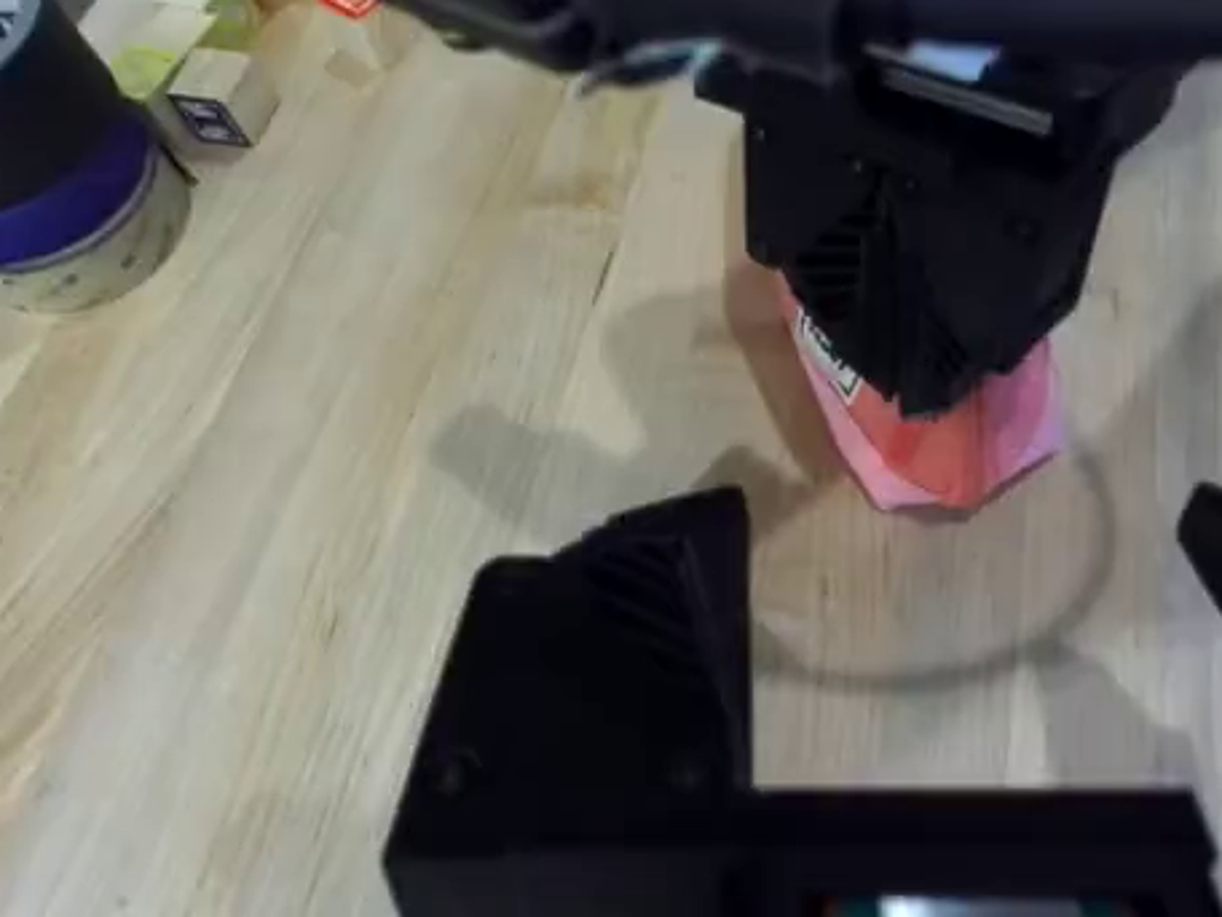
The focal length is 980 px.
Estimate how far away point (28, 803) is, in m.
0.325
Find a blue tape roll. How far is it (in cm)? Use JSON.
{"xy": [25, 229], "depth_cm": 38.7}
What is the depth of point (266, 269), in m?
0.425
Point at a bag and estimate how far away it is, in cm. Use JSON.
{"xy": [968, 449], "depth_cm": 31.4}
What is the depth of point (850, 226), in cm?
25.6
